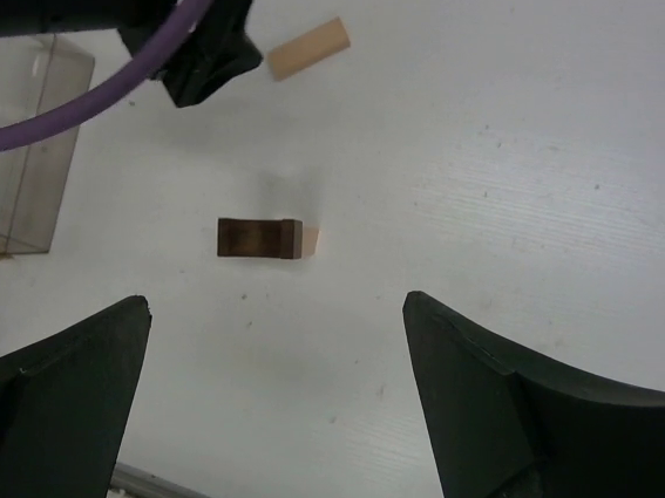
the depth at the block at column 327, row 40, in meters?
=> 0.423 m
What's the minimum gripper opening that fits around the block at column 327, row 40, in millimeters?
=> 28 mm
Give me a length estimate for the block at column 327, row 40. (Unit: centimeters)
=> 7.6 cm
